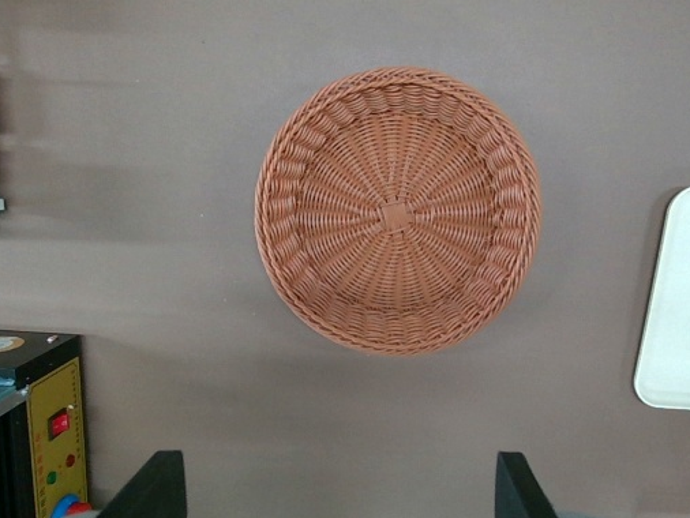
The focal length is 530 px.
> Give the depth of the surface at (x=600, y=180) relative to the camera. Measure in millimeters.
Roughly 575 mm.
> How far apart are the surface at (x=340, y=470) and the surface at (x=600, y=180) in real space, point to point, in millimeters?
~464 mm
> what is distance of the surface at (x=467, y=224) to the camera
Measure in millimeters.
Its depth is about 584 mm.
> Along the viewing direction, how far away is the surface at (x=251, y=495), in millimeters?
It's about 663 mm away.
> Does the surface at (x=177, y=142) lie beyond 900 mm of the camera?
no
